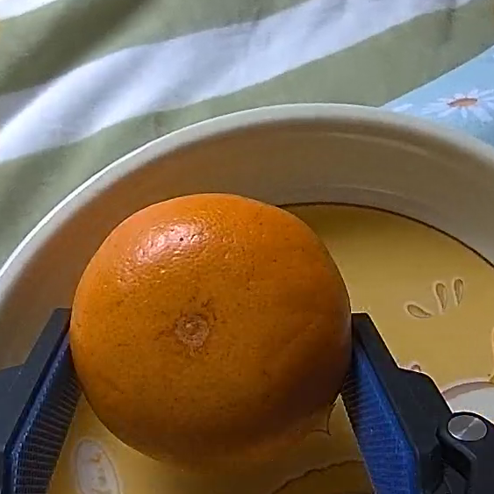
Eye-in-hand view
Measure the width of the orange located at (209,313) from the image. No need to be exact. 53 millimeters
